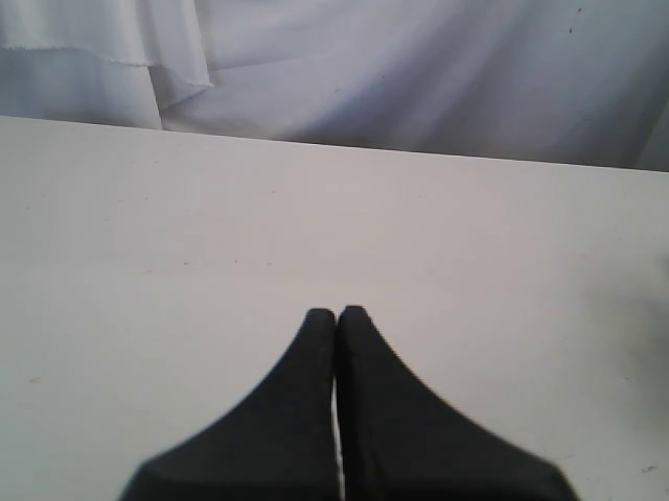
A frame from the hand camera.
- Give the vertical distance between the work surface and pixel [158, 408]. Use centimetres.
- It's 0.0 cm up.
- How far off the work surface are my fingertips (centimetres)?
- I'd estimate 18.7 cm.
